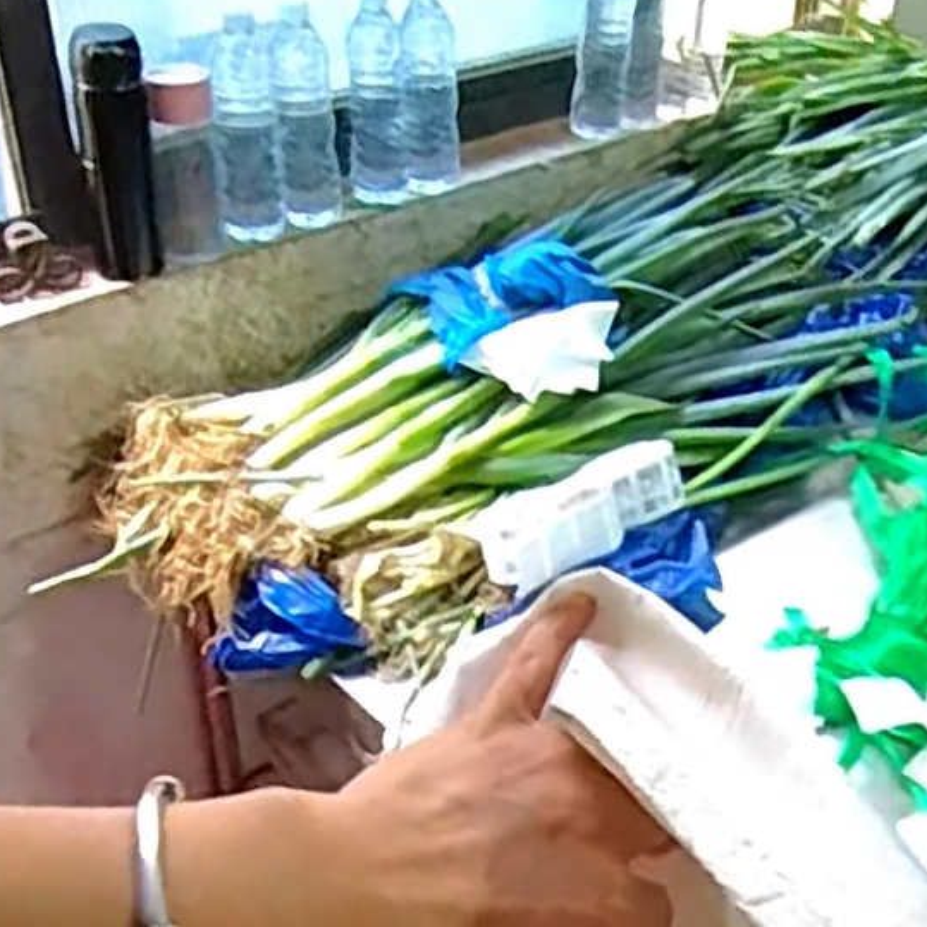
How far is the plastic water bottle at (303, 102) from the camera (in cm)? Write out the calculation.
Endpoints: (292, 5), (316, 227)
Actual span ≈ 22.5 cm
Apparent span = √((316 - 292)² + (227 - 5)²) = 223 px
Focal length ≈ 1200 px
Distance = focal length · actual span / apparent span = 1200 · 22.5 / 223 = 121.1 cm
